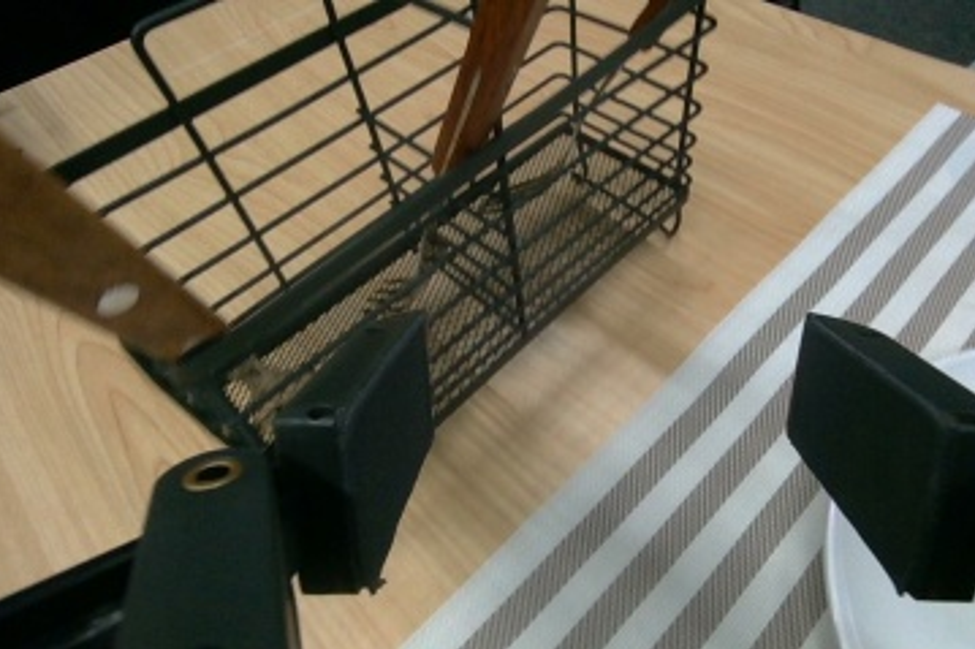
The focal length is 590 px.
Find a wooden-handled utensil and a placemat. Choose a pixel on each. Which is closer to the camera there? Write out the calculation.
Wooden-handled utensil: pixel (52, 251), depth ≈ 8.0 cm
Placemat: pixel (664, 560), depth ≈ 20.8 cm
Comparison: 8.0 < 20.8
Closer to the camera: wooden-handled utensil
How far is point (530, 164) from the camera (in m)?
0.33
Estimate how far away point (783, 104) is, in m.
0.36
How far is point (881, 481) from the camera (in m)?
0.08
